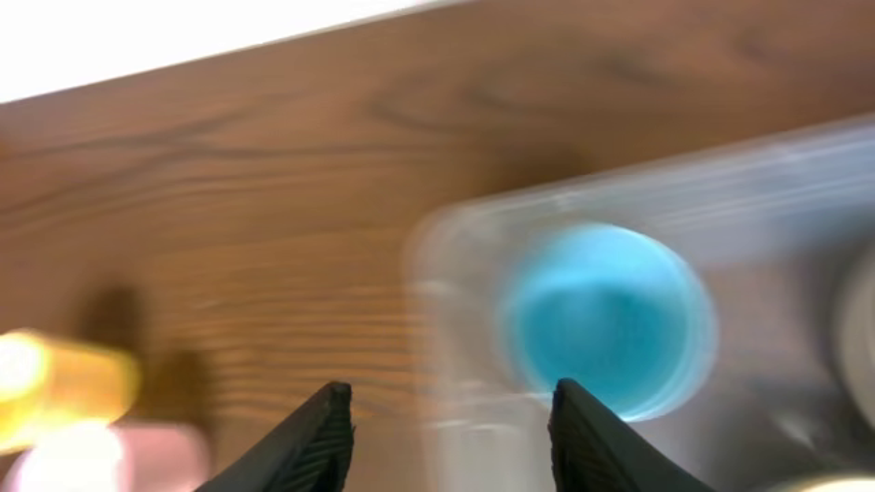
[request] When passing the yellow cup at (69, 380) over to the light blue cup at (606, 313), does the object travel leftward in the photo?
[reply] No
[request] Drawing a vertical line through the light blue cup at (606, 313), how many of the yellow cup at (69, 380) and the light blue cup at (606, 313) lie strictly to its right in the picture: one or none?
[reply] None
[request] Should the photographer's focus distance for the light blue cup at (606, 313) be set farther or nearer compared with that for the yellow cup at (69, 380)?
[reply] Nearer
